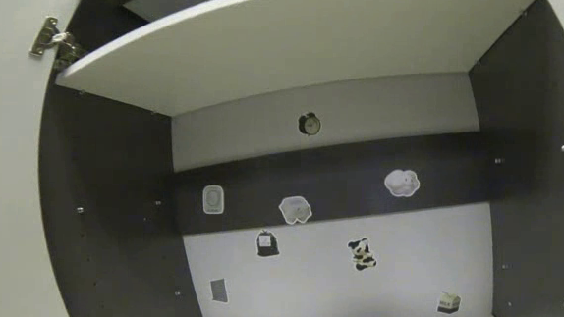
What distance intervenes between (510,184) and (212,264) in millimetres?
471

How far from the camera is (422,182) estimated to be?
421 mm

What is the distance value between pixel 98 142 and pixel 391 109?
1.364ft

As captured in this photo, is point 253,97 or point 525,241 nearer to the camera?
point 525,241

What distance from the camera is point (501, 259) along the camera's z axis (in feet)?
1.111

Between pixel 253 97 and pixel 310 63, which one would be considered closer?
pixel 310 63

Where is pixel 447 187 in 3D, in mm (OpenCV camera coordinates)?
(241, 43, 410)

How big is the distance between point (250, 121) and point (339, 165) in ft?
0.546

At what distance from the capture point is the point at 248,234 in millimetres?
478

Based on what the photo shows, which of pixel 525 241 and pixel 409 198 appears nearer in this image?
pixel 525 241

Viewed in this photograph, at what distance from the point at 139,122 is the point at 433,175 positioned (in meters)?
0.456

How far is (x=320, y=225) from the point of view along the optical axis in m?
0.451

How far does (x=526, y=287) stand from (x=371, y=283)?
23.0 centimetres

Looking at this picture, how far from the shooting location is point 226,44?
1.094ft

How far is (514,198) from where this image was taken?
301mm

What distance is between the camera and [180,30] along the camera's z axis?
0.936ft

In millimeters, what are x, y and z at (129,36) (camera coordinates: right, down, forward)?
(-164, -149, 276)

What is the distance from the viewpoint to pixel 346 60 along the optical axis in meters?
0.403

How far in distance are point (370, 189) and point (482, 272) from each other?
9.20 inches

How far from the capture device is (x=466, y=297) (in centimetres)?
37.4

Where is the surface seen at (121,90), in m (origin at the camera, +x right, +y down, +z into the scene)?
(-0.223, -0.114, 0.383)
